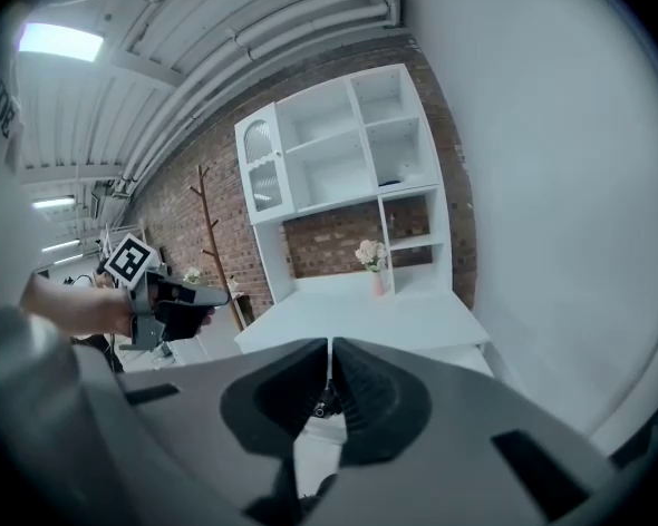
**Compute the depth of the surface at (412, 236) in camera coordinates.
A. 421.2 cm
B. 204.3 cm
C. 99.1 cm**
C.

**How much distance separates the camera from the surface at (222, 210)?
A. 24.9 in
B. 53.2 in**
B.

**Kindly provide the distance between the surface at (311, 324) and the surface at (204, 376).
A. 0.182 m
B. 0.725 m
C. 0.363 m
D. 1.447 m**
B.

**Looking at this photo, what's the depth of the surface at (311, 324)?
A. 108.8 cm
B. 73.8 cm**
B.

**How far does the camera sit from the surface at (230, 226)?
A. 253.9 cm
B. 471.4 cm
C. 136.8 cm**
C.

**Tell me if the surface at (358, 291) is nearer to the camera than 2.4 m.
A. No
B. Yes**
B.

